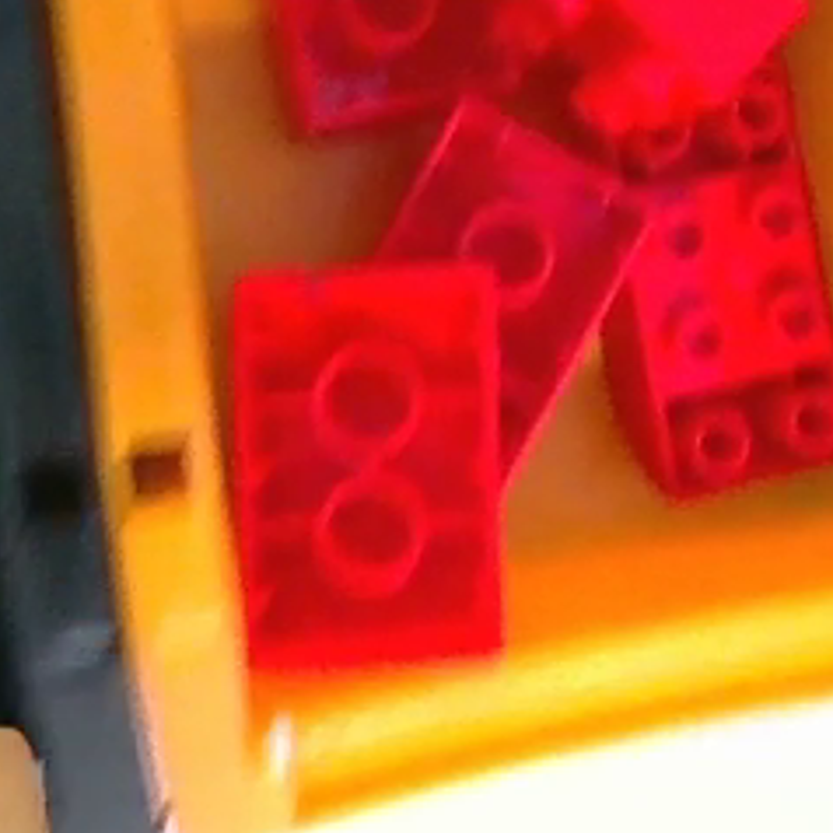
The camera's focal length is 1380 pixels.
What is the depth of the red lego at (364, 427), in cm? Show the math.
Physical span ≈ 5.0 cm
Endpoints: (361, 267), (370, 662)
Apparent span = √((370 - 361)² + (662 - 267)²) = 395 px
Depth = focal length · physical span / apparent span = 1380 · 5.0 / 395 = 17.5 cm
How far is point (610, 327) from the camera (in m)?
0.215
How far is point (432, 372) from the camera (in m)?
0.175
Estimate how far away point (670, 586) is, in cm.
19.5
